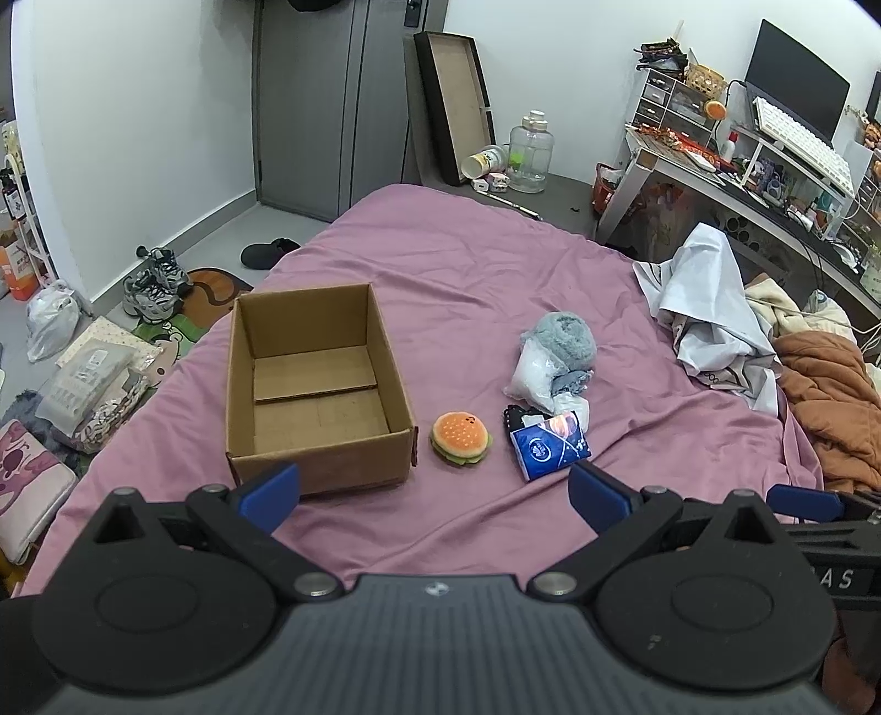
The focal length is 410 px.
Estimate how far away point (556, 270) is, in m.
0.653
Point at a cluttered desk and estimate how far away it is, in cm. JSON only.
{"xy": [744, 171], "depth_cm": 72.5}
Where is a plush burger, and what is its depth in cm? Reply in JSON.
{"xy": [460, 439], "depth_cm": 39.7}
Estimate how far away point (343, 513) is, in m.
0.353
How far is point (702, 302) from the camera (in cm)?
54.6
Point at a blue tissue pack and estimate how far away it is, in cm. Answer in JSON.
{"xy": [549, 444], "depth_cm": 39.0}
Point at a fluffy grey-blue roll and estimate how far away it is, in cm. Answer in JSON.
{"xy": [567, 341], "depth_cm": 45.1}
